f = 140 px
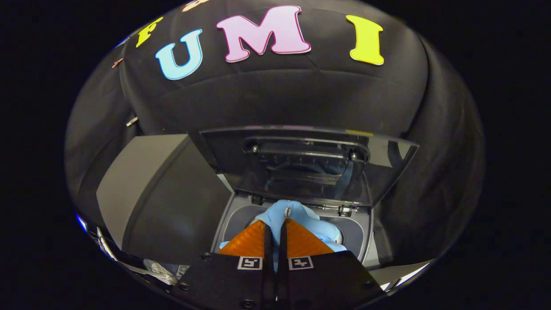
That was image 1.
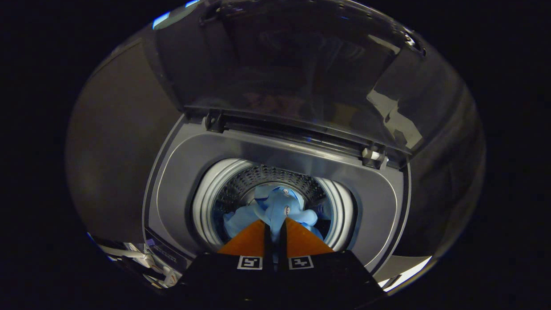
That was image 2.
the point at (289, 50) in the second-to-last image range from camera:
40.5 centimetres
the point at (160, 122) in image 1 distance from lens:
83.8 centimetres
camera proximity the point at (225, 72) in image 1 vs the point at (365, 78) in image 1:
the point at (365, 78) in image 1
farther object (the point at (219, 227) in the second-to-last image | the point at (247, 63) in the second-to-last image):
the point at (247, 63) in the second-to-last image
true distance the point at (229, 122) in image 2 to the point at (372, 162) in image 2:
23.1 centimetres
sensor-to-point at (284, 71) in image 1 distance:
49.1 centimetres
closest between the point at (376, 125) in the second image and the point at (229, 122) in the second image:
the point at (376, 125) in the second image
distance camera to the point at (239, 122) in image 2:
21.2 centimetres
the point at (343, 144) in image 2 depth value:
20.0 centimetres
